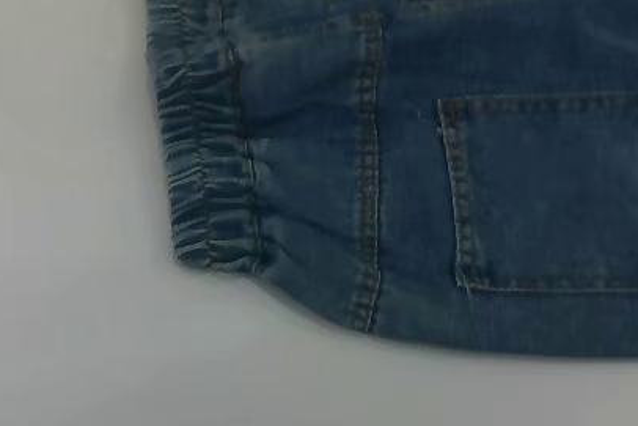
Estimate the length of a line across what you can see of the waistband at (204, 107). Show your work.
Physical size ≈ 4.1 cm
Edges: (159, 114), (241, 103)
Size in pixels = sqrt((241 - 159)^2 + (114 - 103)^2) = 83 px
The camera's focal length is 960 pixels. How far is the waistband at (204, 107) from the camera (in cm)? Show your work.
Distance from the camera = focal length * physical size / size in pixels = 960 * 4.1 / 83 = 47.4 cm
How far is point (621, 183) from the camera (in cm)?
46.1
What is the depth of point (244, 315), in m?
0.449
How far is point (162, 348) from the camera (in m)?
0.440
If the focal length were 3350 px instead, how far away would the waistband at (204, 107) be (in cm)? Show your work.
Distance from the camera = focal length * physical size / size in pixels = 3350 * 4.1 / 83 = 165.5 cm
